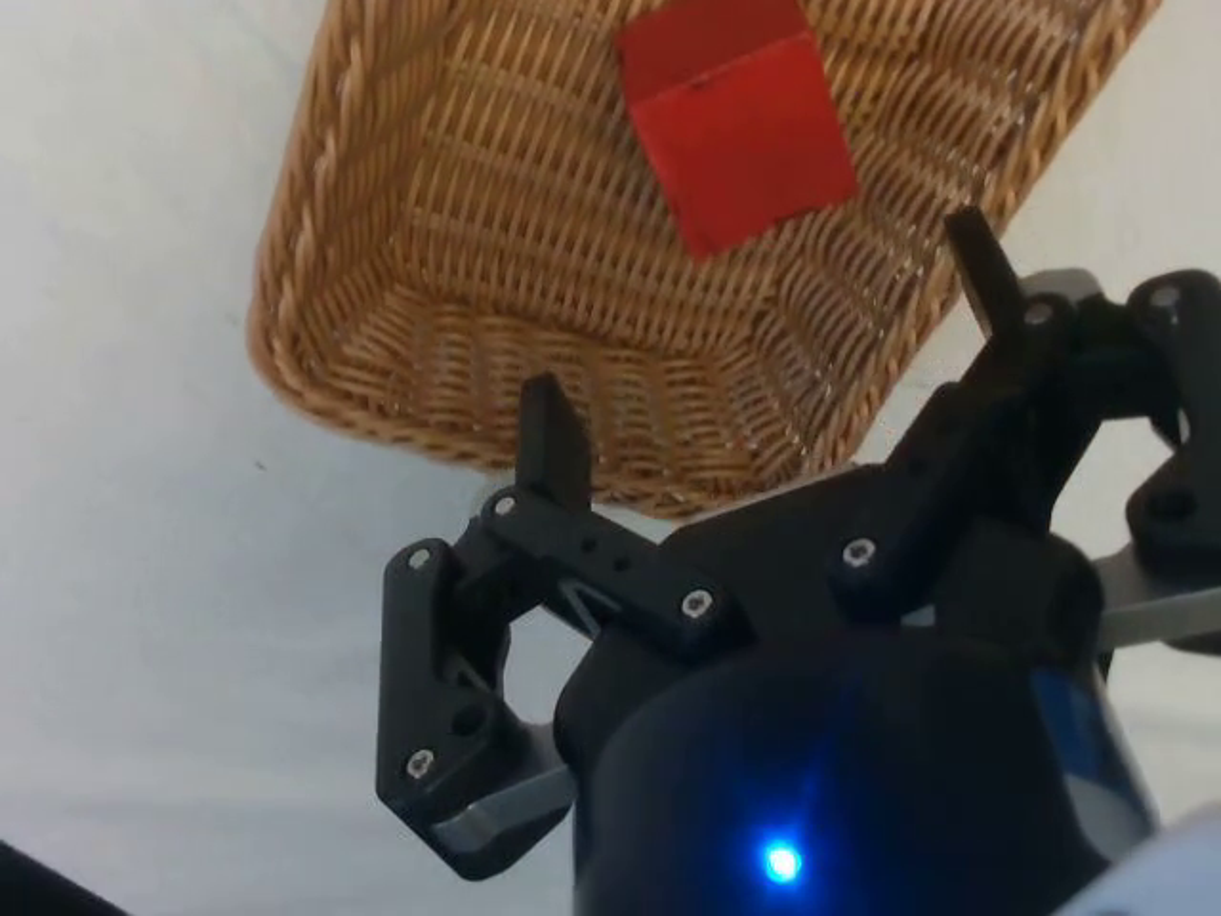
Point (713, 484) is 5.9 centimeters above the table.
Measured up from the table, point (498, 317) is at 1.7 centimeters.
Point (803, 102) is 6.8 centimeters above the table.
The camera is 34.5 centimeters above the table.
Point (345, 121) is 6.3 centimeters above the table.
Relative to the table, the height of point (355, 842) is 0.0 centimeters.
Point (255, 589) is 0.0 centimeters above the table.
